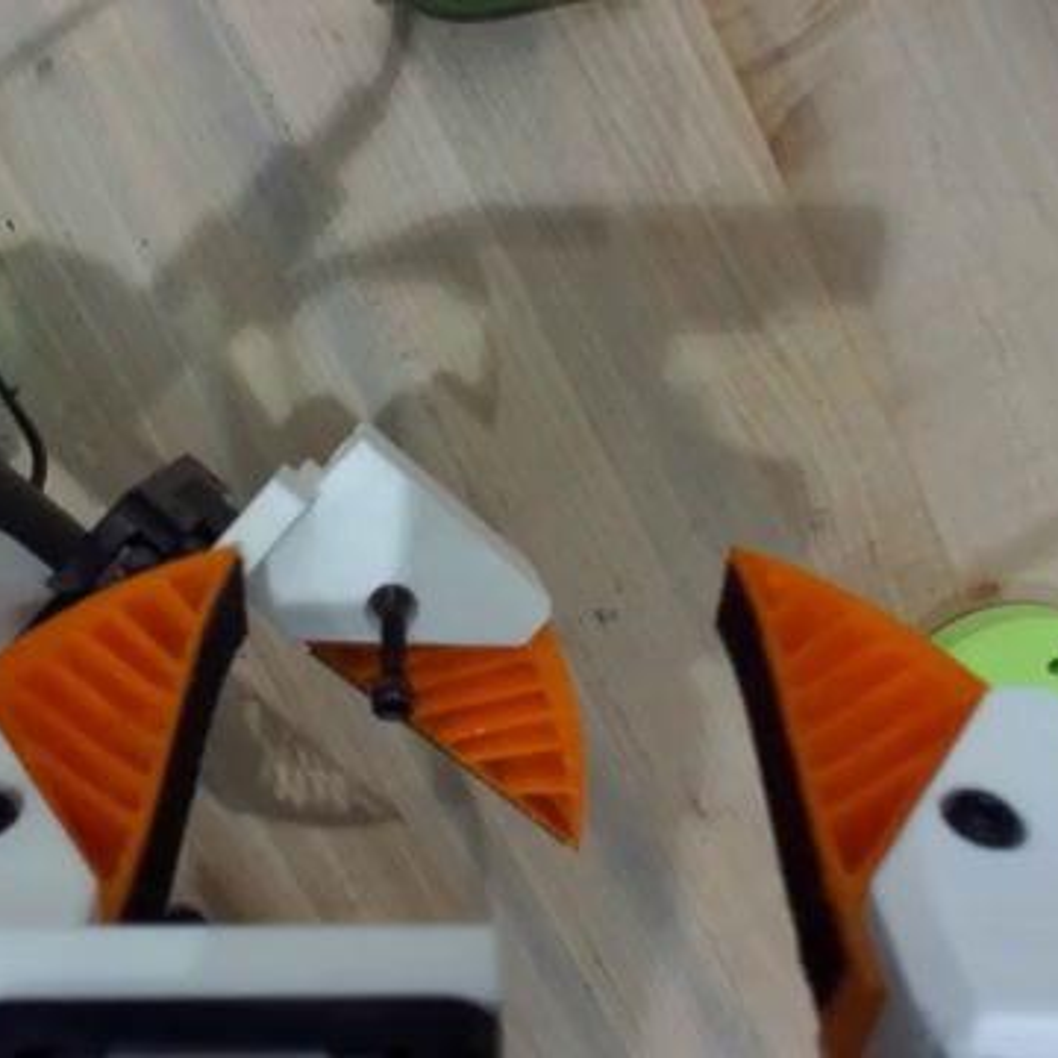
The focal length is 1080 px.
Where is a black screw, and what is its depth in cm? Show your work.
Location: (389, 636)
Edges: (392, 583), (392, 718)
Apparent span = 718 − 583 = 135 px
Physical span ≈ 2.6 cm
Depth = focal length × physical span ÷ apparent span = 1080 × 2.6 ÷ 135 = 20.8 cm
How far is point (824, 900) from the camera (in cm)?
11.3
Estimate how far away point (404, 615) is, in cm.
20.8
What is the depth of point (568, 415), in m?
0.368
